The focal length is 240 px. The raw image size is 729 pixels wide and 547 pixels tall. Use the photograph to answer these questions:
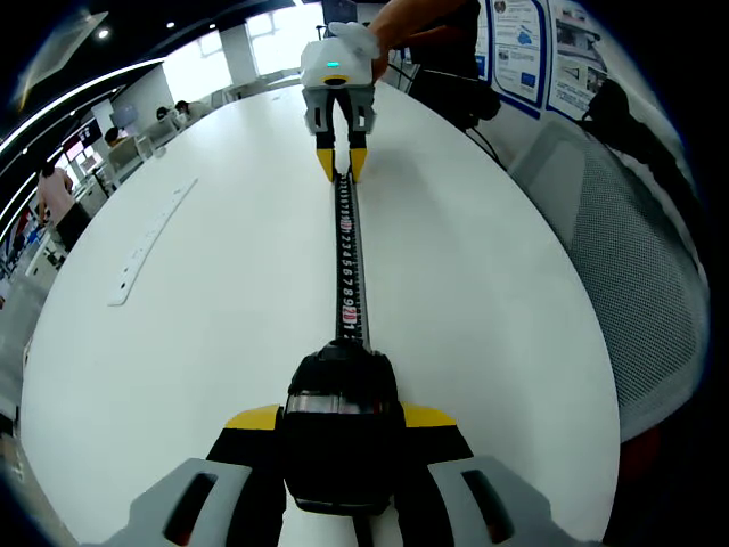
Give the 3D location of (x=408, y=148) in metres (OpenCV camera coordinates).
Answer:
(0.104, -0.252, 0.371)

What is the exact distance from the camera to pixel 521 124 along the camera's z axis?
1.19 m

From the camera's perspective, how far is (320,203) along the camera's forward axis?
28.6cm

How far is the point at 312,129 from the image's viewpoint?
0.25 m

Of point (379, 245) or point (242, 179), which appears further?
point (242, 179)

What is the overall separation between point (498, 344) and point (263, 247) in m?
0.25

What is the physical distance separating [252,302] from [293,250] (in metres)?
0.07

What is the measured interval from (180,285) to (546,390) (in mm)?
382

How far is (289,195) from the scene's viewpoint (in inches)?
11.93

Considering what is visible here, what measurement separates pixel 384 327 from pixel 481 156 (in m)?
0.40

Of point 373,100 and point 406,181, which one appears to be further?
point 406,181

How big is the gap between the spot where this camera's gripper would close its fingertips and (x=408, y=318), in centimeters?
9.3

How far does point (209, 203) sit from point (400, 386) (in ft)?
1.23

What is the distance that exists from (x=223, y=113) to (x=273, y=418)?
148.4 centimetres

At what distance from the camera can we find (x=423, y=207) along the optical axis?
0.879ft

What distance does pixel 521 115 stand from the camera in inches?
45.13

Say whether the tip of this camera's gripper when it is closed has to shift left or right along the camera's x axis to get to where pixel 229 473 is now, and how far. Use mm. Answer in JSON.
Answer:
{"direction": "left", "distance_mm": 38}

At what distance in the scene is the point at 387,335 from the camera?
0.601 ft

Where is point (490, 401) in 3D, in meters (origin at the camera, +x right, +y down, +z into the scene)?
(0.105, 0.084, 0.144)

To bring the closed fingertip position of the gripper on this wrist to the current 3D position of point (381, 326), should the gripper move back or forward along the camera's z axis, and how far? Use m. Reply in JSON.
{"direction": "forward", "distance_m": 0.072}

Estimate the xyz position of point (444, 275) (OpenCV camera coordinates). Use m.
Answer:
(0.087, -0.013, 0.211)

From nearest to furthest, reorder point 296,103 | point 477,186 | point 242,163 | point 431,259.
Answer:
point 431,259
point 477,186
point 242,163
point 296,103

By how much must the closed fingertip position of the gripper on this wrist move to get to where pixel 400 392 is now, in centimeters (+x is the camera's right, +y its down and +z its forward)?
(3.2, 1.4, 4.2)

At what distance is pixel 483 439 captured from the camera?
129 mm

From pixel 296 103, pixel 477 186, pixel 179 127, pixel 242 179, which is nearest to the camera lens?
pixel 477 186

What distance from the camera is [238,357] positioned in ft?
0.59

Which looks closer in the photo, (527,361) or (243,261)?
(527,361)
